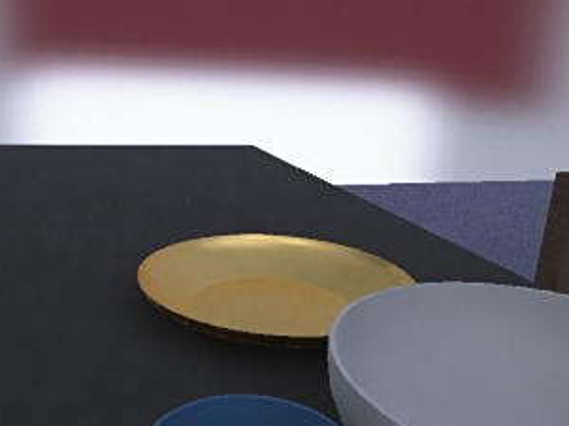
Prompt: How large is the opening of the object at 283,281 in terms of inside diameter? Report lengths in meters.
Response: 0.235 m

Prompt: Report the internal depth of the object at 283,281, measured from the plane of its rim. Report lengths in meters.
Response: 0.030 m

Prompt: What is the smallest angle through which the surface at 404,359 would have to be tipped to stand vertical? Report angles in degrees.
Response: 41 degrees

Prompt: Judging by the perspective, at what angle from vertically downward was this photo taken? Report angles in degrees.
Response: 75 degrees

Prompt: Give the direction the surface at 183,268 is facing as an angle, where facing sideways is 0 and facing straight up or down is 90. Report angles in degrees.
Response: 61 degrees

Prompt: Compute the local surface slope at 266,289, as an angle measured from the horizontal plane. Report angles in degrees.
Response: 0 degrees

